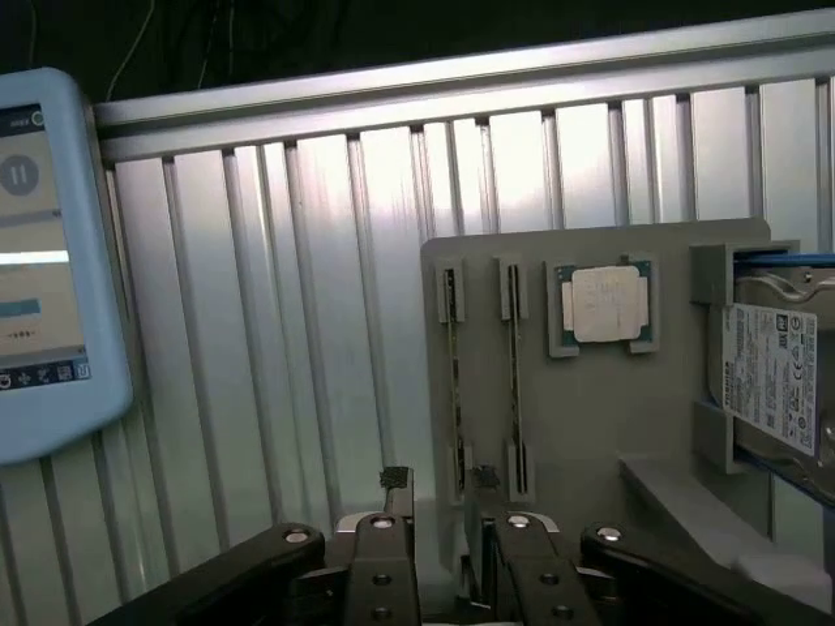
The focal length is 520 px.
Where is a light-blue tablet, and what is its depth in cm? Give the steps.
Location: (65, 372)
Edge pixels: (66, 76), (66, 442)
Apparent size = 442 - 76 = 366 px
Actual size ≈ 21.6 cm
Distance = focal length · actual size / apparent size = 520 · 21.6 / 366 = 30.7 cm
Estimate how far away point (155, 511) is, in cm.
34.9
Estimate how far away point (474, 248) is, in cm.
31.1
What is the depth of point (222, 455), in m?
0.34
